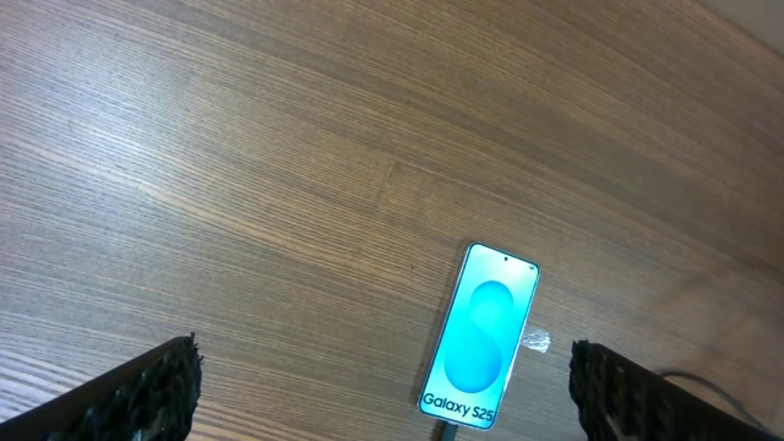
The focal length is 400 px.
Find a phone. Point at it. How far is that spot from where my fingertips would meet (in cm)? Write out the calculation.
Where the fingertips would meet: pixel (388, 362), depth ≈ 9.5 cm
Phone: pixel (469, 374), depth ≈ 32.7 cm
Forward = object depth - fingertip depth = 32.7 - 9.5 = 23.2 cm
Right of the fingertips ≈ 6.5 cm
Down from the fingertips ≈ 9.2 cm
Distance = sqrt(forward^2 + right^2 + down^2) = sqrt(23.2^2 + 6.5^2 + 9.2^2) = 25.8 cm
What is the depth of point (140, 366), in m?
0.07
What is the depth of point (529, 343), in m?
0.35
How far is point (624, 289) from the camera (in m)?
0.38
